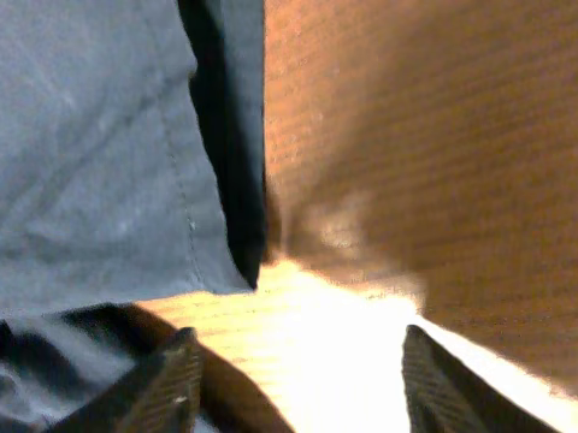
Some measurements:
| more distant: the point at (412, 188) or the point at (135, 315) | the point at (135, 315) |
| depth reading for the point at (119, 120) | 130 mm |
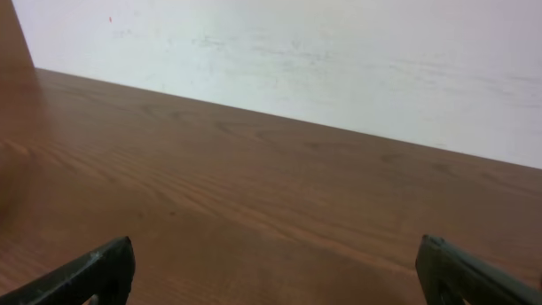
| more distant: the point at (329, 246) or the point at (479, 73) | the point at (479, 73) |
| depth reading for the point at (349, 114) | 597 mm |
